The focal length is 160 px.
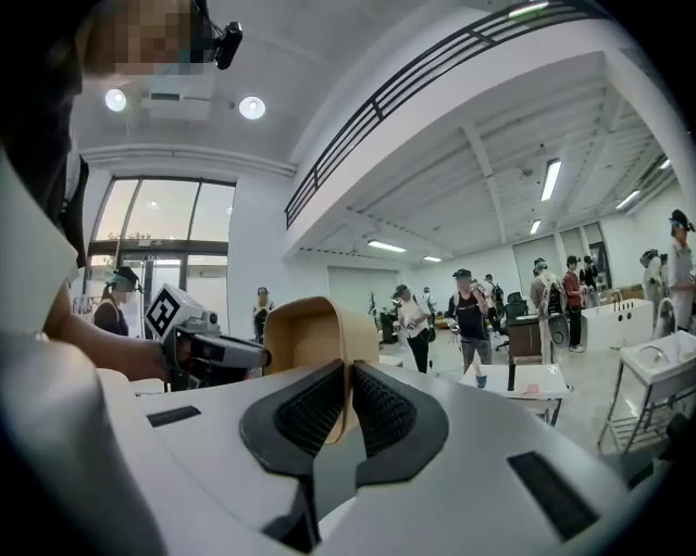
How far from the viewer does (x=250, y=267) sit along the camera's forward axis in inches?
127.84

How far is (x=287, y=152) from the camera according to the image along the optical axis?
3359 mm

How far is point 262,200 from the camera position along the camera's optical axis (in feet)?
11.491

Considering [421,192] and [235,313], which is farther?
[235,313]

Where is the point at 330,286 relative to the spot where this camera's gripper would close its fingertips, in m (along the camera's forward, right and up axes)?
(4.407, -0.521, -0.075)

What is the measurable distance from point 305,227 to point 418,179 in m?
1.852

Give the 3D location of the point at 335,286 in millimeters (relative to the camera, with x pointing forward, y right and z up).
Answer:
(4627, -387, -131)

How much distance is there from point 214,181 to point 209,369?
493.0 centimetres

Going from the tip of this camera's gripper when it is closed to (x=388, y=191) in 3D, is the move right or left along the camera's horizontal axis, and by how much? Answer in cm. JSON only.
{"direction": "right", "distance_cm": 57.0}

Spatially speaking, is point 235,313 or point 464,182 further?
point 235,313

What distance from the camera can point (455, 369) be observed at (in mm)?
2471

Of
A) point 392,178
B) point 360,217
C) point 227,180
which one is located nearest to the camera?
point 392,178

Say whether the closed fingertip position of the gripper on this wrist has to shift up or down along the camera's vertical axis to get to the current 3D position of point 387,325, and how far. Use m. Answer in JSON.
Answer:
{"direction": "down", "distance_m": 1.388}

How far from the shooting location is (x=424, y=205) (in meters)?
2.549

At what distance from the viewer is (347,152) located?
1.860 metres

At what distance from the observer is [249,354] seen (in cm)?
18.3

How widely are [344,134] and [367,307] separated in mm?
4463

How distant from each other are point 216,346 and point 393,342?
5.500 metres

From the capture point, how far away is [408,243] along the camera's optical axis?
4.140m

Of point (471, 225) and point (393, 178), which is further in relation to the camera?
point (471, 225)

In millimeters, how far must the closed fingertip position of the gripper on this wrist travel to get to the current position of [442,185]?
2721

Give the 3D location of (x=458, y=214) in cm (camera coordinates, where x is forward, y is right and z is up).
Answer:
(284.5, 220.9, 136.2)

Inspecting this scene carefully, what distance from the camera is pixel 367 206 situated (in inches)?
98.29

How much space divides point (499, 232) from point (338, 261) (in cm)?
485.9

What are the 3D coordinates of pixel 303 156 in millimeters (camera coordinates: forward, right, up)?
(3379, -1101, 3045)

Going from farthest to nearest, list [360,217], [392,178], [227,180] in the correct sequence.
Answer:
[227,180] > [360,217] > [392,178]

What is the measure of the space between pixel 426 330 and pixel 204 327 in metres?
2.687
